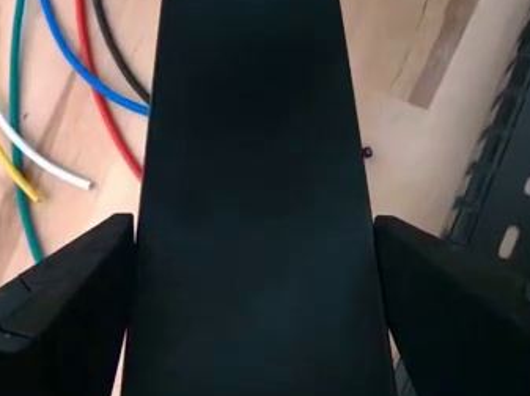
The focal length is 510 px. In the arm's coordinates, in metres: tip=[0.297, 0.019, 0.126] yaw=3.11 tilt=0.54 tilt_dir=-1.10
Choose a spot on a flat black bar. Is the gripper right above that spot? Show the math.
Flat black bar: pixel (252, 99)
Going straight down, the gripper lands at: (264, 240)
Gap right in the picture ~ -0.003 m
Gap up in the picture ~ 0.031 m
Picture right, in the arm's axes = (cos(yaw), sin(yaw)) = (cos(3.11), sin(3.11)) = (-1.000, 0.032)
Picture up, in the arm's axes = (-sin(yaw), cos(yaw)) = (-0.032, -1.000)
Move = gap right * picture right + gap up * picture up = -0.003 * (-1.000, 0.032) + 0.031 * (-0.032, -1.000) = (0.002, -0.031) m
Goal = tip + move = (0.297, 0.019) + (0.002, -0.031) = (0.299, -0.012) m
Distance to move = sqrt(0.002**2 + (-0.031)**2) = 0.031 m
Lined up (within 0.02 m)? 0.031 >= 0.02, so no
